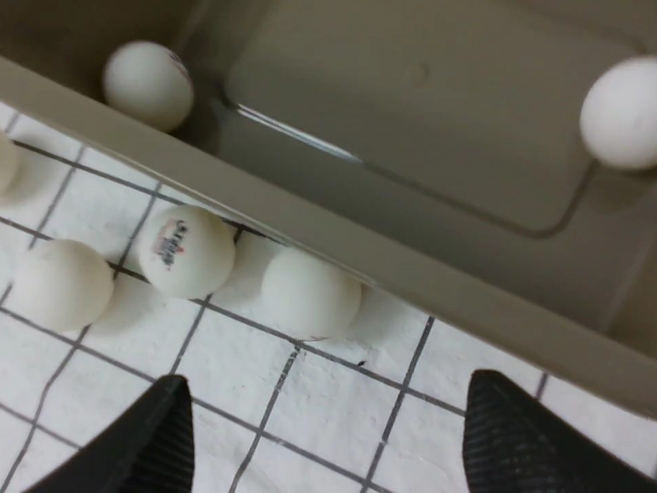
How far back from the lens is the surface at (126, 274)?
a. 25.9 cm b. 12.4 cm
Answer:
a
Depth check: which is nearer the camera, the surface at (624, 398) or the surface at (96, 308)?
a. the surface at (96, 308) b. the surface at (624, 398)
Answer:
b
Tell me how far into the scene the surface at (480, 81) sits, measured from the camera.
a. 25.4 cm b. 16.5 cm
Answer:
a
